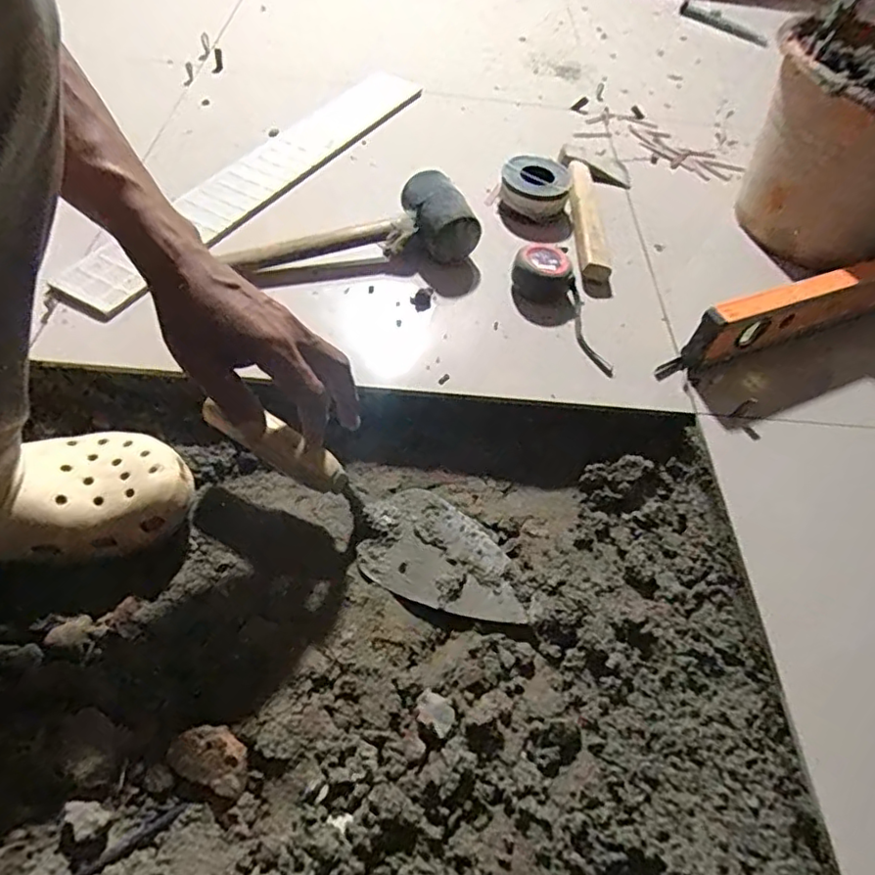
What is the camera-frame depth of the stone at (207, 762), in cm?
40.5
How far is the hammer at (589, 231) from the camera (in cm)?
74.2
